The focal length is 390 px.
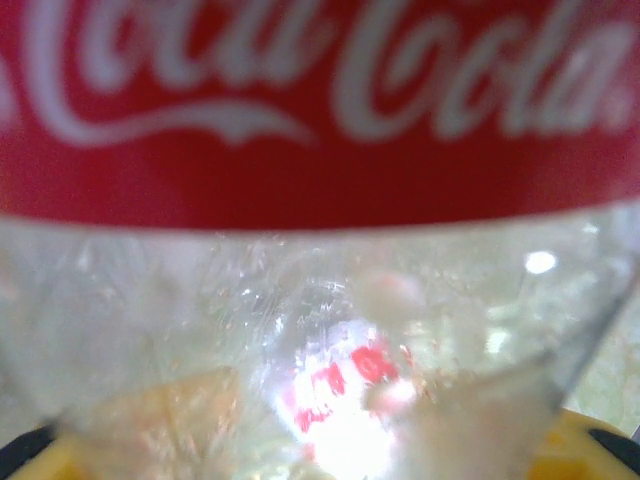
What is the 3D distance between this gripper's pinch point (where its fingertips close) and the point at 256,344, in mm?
136

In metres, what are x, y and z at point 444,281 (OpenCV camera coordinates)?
(0.089, 0.030, 0.282)

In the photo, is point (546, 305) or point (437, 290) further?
point (546, 305)

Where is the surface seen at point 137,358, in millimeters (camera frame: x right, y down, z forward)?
(-97, 63, 207)

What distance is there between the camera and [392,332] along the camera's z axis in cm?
25.5

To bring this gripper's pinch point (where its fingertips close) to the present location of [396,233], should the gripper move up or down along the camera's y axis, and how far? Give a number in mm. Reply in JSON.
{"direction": "up", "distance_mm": 34}

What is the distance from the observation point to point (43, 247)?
21.0 cm

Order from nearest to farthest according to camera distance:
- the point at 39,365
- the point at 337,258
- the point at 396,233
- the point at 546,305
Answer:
the point at 39,365 < the point at 337,258 < the point at 396,233 < the point at 546,305

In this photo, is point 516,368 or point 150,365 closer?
point 150,365

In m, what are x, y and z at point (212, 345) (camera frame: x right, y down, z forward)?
(-0.059, 0.058, 0.216)

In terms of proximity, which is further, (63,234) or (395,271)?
(395,271)

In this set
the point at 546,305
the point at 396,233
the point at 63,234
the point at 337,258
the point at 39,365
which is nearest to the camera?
the point at 39,365

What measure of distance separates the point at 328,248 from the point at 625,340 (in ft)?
0.87

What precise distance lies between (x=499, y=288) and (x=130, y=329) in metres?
0.25

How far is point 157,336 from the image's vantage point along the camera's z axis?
0.21 metres

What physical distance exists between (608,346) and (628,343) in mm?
26

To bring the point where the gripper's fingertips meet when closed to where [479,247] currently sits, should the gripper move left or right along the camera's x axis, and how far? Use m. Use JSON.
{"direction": "right", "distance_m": 0.121}

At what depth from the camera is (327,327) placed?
0.24 m

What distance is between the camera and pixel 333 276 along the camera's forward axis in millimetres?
254

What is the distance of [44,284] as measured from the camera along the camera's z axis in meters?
0.20

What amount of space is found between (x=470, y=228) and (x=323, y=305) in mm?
137

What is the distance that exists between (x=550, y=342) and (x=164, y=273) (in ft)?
0.93

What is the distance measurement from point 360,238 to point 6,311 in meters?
0.20

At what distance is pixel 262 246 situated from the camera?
24.6 cm

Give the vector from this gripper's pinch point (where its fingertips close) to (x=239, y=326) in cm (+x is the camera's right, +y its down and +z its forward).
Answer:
(-4.7, 2.0, 12.9)

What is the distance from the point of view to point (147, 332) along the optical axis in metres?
0.21

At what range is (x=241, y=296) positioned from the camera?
231 millimetres
